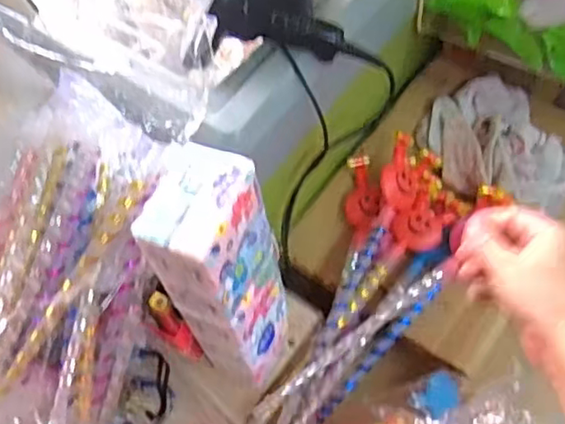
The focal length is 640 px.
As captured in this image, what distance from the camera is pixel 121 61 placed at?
0.640 metres

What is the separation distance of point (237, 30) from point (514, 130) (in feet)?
1.193

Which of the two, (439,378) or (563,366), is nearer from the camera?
(563,366)

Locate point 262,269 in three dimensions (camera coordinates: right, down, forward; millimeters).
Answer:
(-15, 43, 484)

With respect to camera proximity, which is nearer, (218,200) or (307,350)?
(218,200)

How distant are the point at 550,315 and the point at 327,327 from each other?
0.881 ft

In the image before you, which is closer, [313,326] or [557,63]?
[313,326]

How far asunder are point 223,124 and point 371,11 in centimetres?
22.8

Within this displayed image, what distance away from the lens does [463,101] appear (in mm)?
810

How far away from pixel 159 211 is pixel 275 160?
0.251 meters

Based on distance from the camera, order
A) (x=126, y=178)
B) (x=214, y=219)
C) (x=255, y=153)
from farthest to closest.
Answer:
(x=255, y=153) > (x=126, y=178) > (x=214, y=219)

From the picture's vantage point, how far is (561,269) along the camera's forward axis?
0.427m

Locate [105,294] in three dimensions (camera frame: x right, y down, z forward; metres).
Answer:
(-0.148, 0.069, 0.535)

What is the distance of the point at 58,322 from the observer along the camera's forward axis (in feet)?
1.724

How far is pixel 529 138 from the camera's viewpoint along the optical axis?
0.754 m

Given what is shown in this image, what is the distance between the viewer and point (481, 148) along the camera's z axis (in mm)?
758

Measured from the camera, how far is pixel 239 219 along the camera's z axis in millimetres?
408

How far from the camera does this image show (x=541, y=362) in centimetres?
41.9

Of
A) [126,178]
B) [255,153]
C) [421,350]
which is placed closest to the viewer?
[126,178]

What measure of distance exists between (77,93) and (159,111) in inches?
3.02

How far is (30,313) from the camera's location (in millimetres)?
536

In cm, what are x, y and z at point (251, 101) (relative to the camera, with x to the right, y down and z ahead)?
(-2.8, -10.2, 58.9)

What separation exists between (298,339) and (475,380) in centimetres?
19.1
